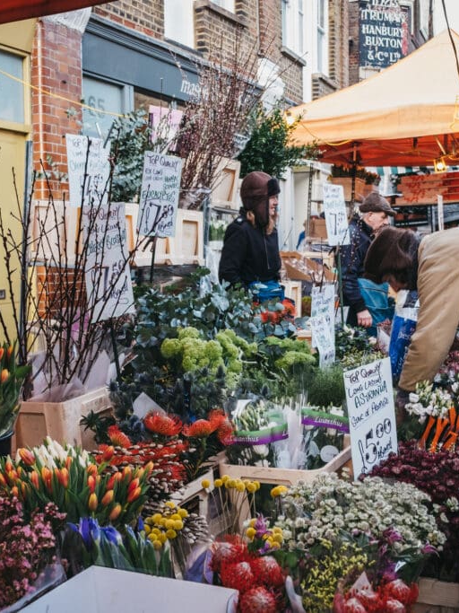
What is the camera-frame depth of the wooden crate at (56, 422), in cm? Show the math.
Edge pixels: (15, 425), (111, 408)
True span across the line of sight: about 35.4 cm
Span in the image = sqrt((111 - 15)^2 + (425 - 408)^2) = 97 px
Focal length: about 750 px
Depth = focal length * true span / span in the image = 750 * 35.4 / 97 = 273.7 cm
